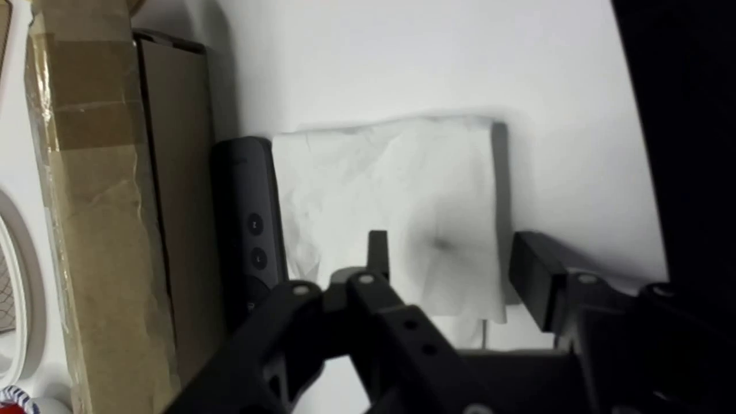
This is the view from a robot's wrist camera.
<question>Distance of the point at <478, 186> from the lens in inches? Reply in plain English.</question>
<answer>The range from the camera to the point at <478, 186> is 6.9 inches.</answer>
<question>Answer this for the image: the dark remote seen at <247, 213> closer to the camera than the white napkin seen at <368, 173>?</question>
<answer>no</answer>
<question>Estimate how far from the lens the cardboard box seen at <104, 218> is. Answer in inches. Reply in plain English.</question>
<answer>The camera is separated from the cardboard box seen at <104, 218> by 7.8 inches.</answer>
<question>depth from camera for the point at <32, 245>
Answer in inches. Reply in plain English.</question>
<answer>The image puts the point at <32, 245> at a depth of 16.4 inches.</answer>
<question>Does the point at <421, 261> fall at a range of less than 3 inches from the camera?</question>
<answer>no</answer>
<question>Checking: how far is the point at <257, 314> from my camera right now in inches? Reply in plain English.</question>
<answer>The image puts the point at <257, 314> at a depth of 4.2 inches.</answer>
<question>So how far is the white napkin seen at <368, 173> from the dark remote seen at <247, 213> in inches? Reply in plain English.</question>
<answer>The vector from the white napkin seen at <368, 173> to the dark remote seen at <247, 213> has a length of 3.2 inches.</answer>
